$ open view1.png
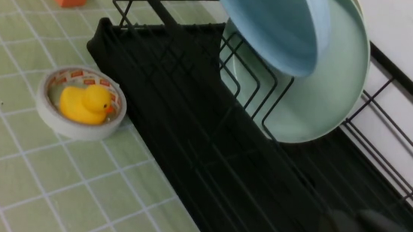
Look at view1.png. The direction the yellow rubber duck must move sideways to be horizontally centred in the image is right.
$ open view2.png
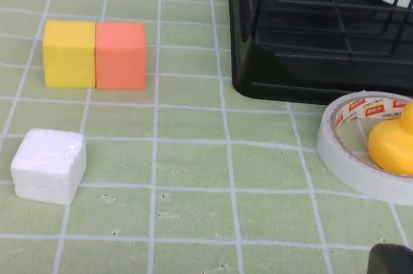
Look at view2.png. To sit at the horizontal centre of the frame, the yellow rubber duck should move left.
